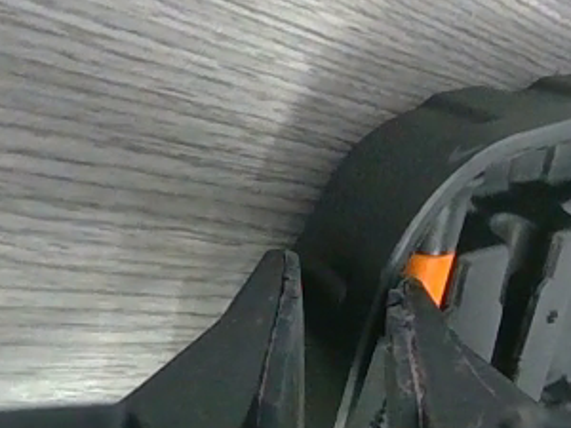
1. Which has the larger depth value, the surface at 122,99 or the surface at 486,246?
surface at 486,246
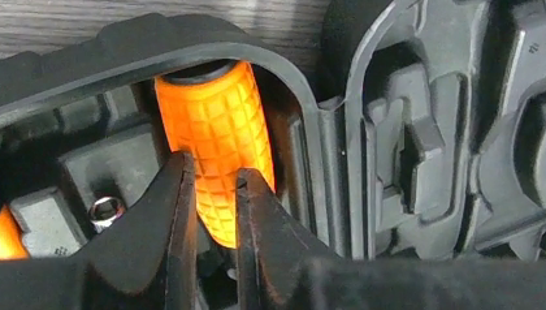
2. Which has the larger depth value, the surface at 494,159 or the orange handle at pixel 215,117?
surface at 494,159
